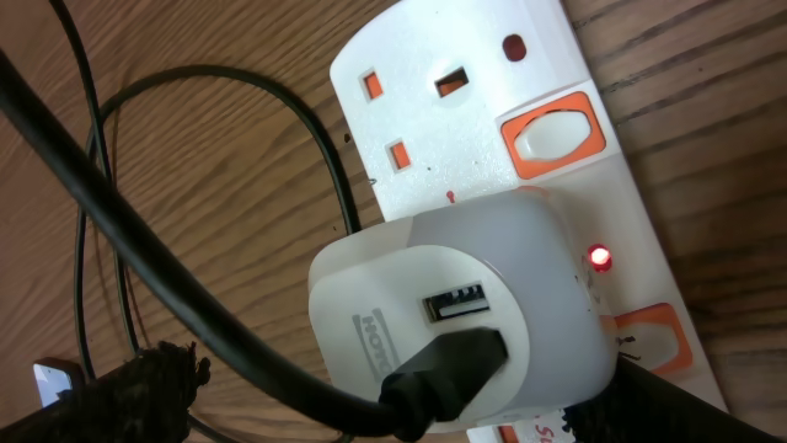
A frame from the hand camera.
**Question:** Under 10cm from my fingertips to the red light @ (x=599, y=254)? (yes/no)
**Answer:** yes

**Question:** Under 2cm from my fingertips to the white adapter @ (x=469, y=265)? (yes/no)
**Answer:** no

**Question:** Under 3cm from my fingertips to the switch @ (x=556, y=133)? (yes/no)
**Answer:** no

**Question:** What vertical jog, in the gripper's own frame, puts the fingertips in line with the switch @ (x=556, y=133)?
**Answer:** 5.0cm up

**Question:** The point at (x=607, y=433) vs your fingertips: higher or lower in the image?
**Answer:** lower

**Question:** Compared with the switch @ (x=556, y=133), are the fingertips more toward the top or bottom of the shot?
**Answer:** bottom

